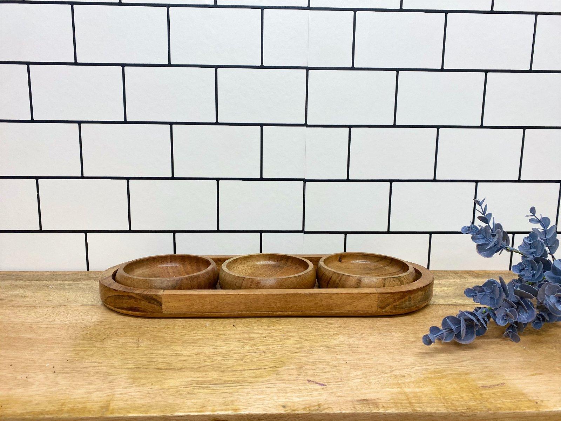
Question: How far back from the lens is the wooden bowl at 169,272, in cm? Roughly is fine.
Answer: Maybe 60 cm.

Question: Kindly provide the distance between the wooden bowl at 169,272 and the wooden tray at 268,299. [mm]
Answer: The distance is about 145 mm.

